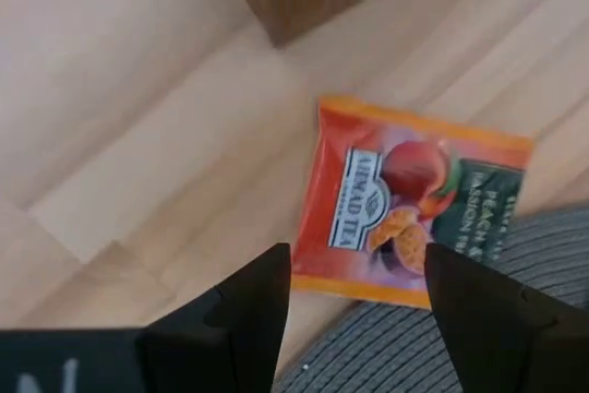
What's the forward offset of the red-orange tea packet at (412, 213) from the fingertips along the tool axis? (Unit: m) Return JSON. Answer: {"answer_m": 0.016}
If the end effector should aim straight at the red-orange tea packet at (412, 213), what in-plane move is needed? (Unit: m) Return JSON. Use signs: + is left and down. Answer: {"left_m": -0.019, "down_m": -0.010}
